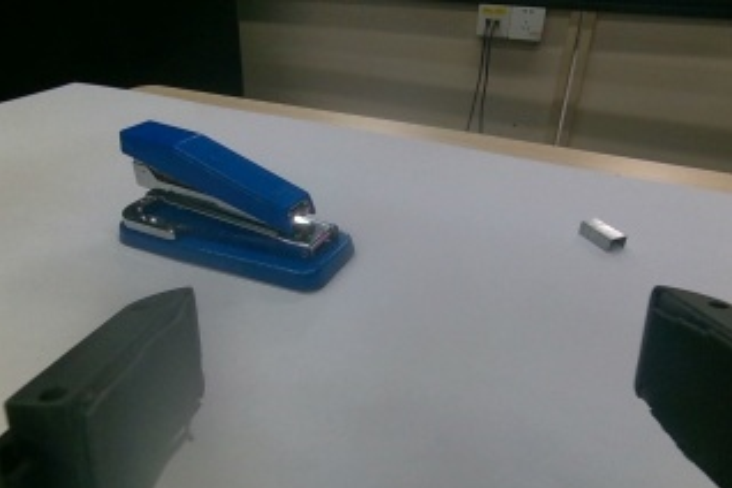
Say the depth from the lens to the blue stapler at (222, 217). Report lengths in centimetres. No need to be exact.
27 cm
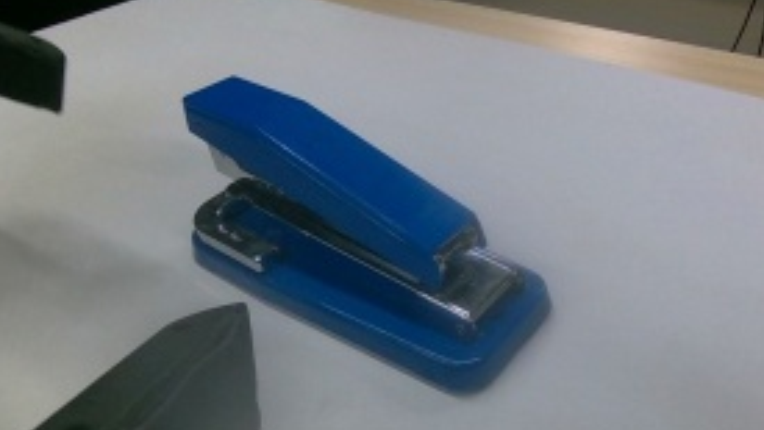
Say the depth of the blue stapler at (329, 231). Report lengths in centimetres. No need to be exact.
20 cm
